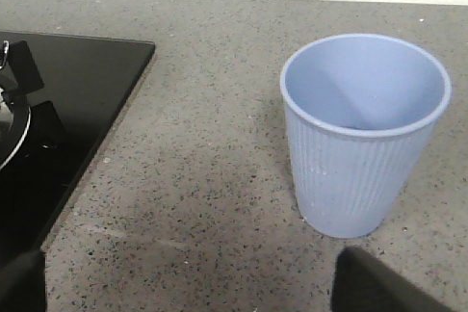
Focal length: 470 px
### Does a 0.1 m opening suffice to grasp the pale blue ribbed cup across its width? Return a boolean.
true

### Roughly how long would you say the pale blue ribbed cup is (m)? No need to be exact. Answer in a sentence.
Physically, the pale blue ribbed cup is about 0.11 m in length.

